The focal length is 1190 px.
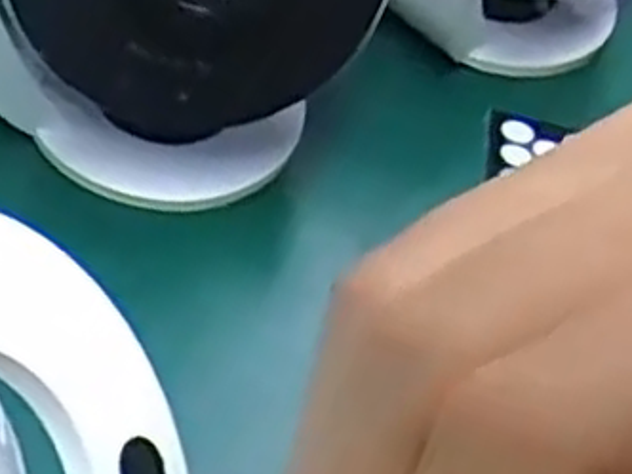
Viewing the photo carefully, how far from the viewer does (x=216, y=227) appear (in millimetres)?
380

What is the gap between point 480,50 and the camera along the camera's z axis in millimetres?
397

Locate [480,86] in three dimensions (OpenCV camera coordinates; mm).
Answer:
(54, -50, 403)

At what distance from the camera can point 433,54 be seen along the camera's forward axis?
1.297ft

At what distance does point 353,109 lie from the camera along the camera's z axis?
1.259 feet

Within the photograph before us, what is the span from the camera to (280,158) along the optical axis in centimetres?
35.5

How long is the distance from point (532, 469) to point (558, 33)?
1.087 feet

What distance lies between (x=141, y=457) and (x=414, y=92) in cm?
23.4

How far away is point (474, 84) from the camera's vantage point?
0.402 metres

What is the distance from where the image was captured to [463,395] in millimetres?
110

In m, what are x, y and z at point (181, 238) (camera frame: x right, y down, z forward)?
(-0.043, 0.001, 0.381)

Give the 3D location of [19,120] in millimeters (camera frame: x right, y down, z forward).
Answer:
(-86, -33, 337)

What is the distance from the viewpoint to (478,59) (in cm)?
40.0

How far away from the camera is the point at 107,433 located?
178 mm
